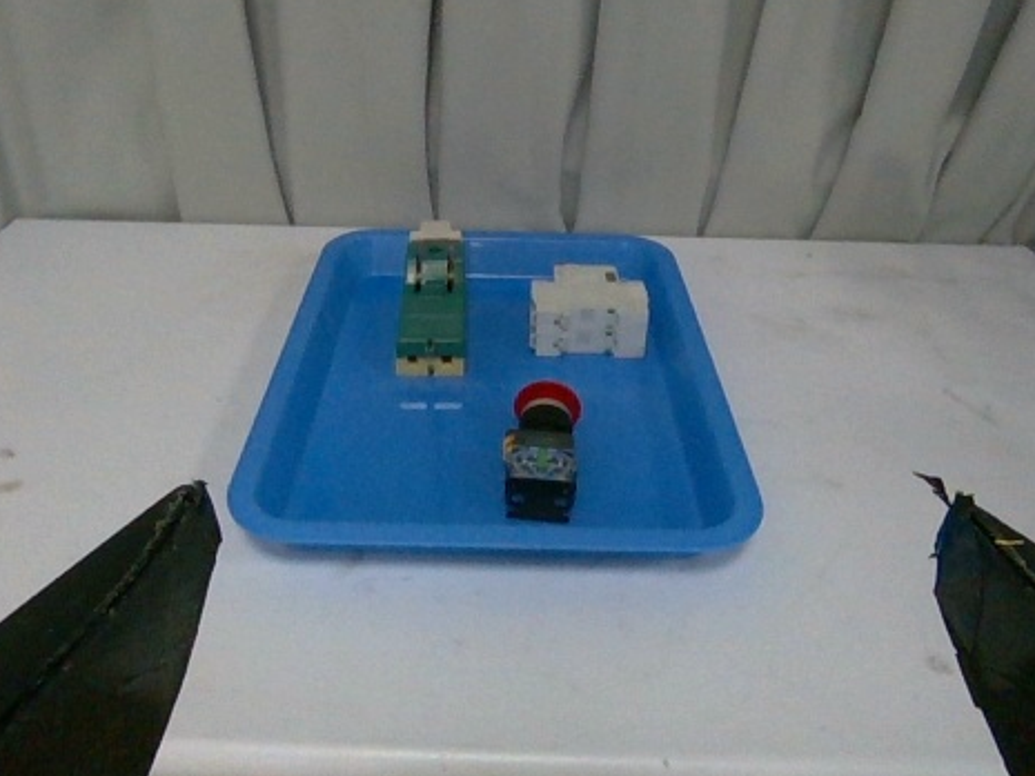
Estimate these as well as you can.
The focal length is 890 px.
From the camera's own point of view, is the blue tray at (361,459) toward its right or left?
left
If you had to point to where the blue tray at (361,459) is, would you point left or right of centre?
left
